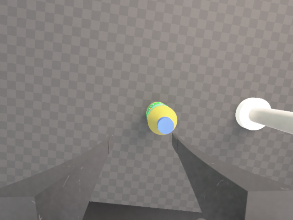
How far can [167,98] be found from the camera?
0.392m

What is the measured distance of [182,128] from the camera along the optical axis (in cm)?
40.6

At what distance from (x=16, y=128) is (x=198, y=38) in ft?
1.820

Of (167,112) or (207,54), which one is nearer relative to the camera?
(167,112)

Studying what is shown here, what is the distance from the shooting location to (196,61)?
1.248 feet

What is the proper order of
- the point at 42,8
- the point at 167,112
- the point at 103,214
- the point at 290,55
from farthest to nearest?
the point at 103,214 → the point at 290,55 → the point at 42,8 → the point at 167,112

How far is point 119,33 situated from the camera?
364mm

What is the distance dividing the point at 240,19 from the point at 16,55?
591 millimetres

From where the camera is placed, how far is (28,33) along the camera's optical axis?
35.7 centimetres

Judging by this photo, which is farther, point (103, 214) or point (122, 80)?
point (103, 214)

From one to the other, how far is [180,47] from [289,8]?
30.0 cm

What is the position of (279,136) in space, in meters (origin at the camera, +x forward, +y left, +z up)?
(0.419, -0.395, -0.078)

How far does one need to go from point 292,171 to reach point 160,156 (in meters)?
0.418

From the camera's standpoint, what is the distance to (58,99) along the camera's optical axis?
0.383 meters

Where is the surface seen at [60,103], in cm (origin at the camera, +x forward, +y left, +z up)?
(38.5, 23.6, 1.8)

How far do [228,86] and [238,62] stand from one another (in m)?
0.069

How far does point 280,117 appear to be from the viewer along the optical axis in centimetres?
29.7

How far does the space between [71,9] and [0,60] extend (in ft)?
0.745

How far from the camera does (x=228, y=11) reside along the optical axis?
1.196 ft

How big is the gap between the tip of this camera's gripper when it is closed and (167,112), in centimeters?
13.2

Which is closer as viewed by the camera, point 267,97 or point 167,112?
point 167,112

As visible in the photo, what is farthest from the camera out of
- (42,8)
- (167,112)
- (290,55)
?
(290,55)

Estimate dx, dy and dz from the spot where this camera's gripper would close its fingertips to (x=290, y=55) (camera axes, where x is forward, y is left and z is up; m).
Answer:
(0.225, -0.400, 0.184)

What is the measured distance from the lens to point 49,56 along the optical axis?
14.44 inches

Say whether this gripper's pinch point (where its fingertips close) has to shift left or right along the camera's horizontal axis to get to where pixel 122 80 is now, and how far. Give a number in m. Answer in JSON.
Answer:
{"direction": "left", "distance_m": 0.062}

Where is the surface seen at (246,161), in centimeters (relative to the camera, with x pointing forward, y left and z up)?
(42.7, -30.3, -15.5)

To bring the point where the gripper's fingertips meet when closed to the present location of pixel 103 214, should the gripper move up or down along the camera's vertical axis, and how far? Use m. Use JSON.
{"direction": "down", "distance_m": 0.431}
